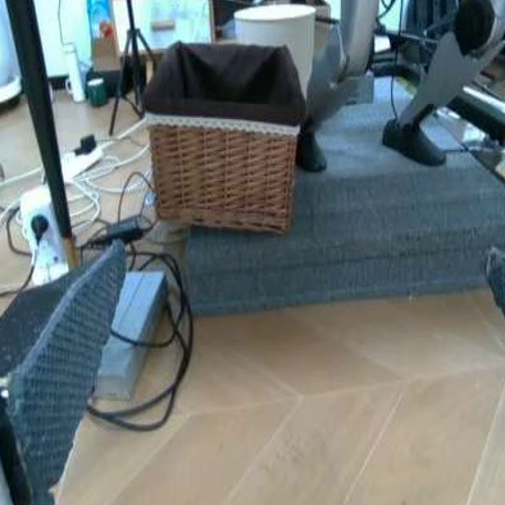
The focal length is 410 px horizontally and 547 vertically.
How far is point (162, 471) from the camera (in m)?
0.654
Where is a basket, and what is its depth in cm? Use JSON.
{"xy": [226, 107], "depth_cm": 79.3}
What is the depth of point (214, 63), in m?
1.134
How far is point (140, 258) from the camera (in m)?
1.082
